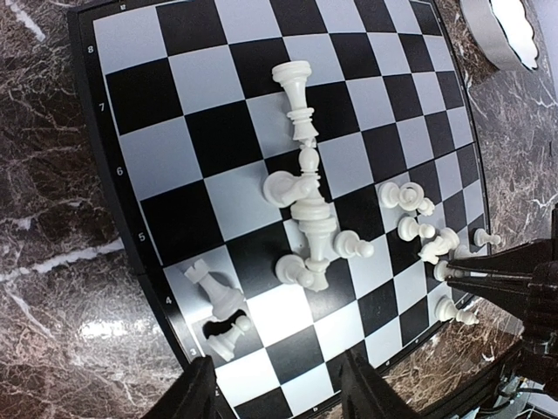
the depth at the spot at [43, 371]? 12.3 cm
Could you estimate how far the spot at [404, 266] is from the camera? 18.7 cm
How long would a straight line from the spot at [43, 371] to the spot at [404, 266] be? 24.0 cm
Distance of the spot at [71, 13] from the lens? 10.5 cm
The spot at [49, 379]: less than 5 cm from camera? no
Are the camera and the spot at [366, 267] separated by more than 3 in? yes
